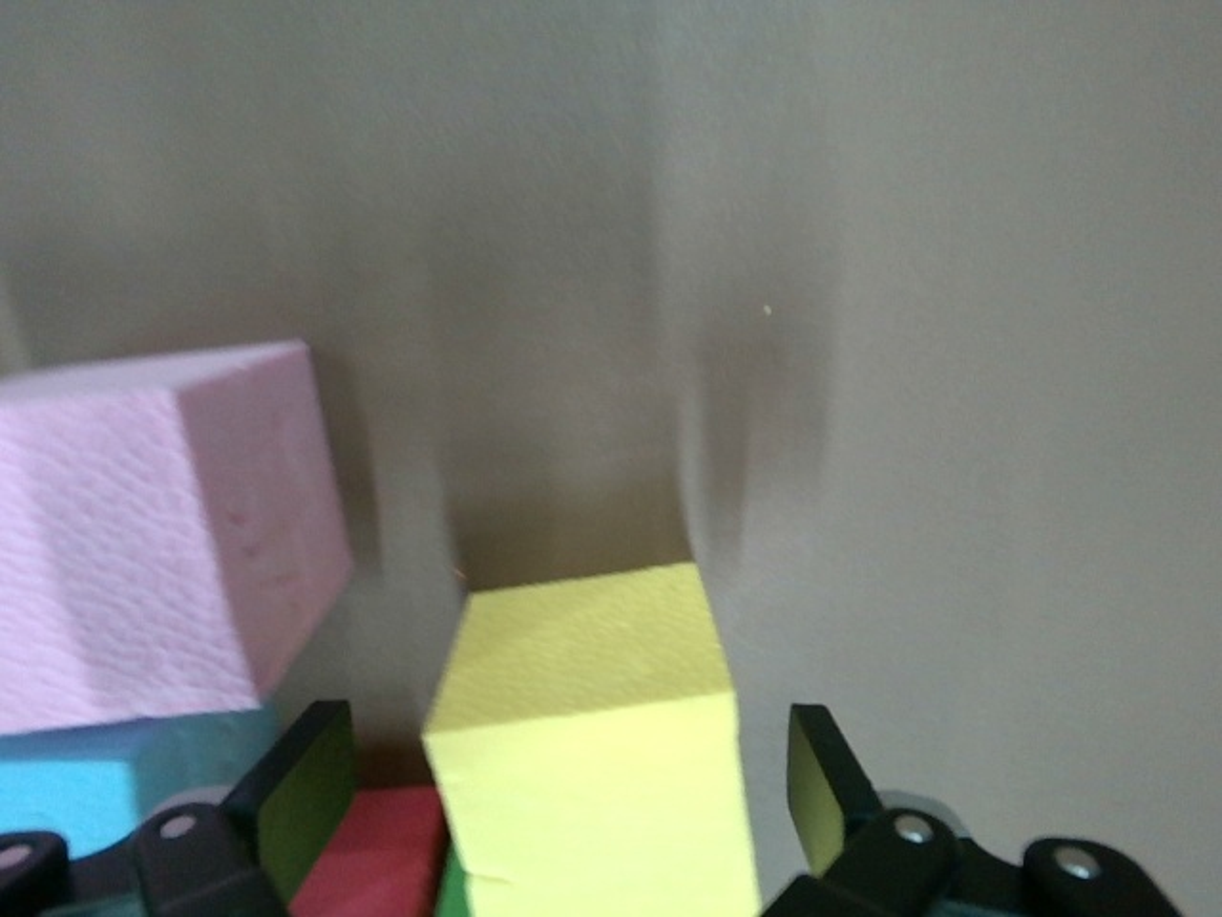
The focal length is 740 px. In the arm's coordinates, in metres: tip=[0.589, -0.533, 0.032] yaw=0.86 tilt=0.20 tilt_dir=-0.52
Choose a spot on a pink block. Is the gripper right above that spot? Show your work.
Pink block: pixel (176, 558)
Spot straight below the gripper: (570, 746)
Gap right in the picture ~ -0.065 m
Gap up in the picture ~ 0.056 m
Picture right, in the arm's axes = (cos(yaw), sin(yaw)) = (cos(0.86), sin(0.86)) = (0.652, 0.758)
Picture up, in the arm's axes = (-sin(yaw), cos(yaw)) = (-0.758, 0.652)
Move = gap right * picture right + gap up * picture up = -0.065 * (0.652, 0.758) + 0.056 * (-0.758, 0.652) = (-0.085, -0.013) m
New position = tip + move = (0.589, -0.533) + (-0.085, -0.013) = (0.504, -0.546) m
Distance to move = sqrt((-0.085)**2 + (-0.013)**2) = 0.086 m
Lined up (within 0.02 m)? 0.086 >= 0.02, so no
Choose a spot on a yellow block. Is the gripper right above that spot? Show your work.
Yellow block: pixel (583, 726)
Spot straight below the gripper: (570, 746)
Gap right in the picture ~ 0.004 m
Gap up in the picture ~ 0.023 m
Picture right, in the arm's axes = (cos(yaw), sin(yaw)) = (cos(0.86), sin(0.86)) = (0.652, 0.758)
Picture up, in the arm's axes = (-sin(yaw), cos(yaw)) = (-0.758, 0.652)
Move = gap right * picture right + gap up * picture up = 0.004 * (0.652, 0.758) + 0.023 * (-0.758, 0.652) = (-0.015, 0.018) m
New position = tip + move = (0.589, -0.533) + (-0.015, 0.018) = (0.574, -0.515) m
Distance to move = sqrt((-0.015)**2 + 0.018**2) = 0.023 m
Lined up (within 0.02 m)? 0.023 >= 0.02, so no
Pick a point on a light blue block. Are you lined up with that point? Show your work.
Light blue block: pixel (86, 784)
Spot straight below the gripper: (570, 746)
Gap right in the picture ~ -0.091 m
Gap up in the picture ~ 0.010 m, after correcting for the viewing angle (in raw pixels, the point is below the landing spot)
Picture right, in the arm's axes = (cos(yaw), sin(yaw)) = (cos(0.86), sin(0.86)) = (0.652, 0.758)
Picture up, in the arm's axes = (-sin(yaw), cos(yaw)) = (-0.758, 0.652)
Move = gap right * picture right + gap up * picture up = -0.091 * (0.652, 0.758) + 0.010 * (-0.758, 0.652) = (-0.067, -0.062) m
New position = tip + move = (0.589, -0.533) + (-0.067, -0.062) = (0.522, -0.595) m
Distance to move = sqrt((-0.067)**2 + (-0.062)**2) = 0.091 m
Lined up (within 0.02 m)? 0.091 >= 0.02, so no
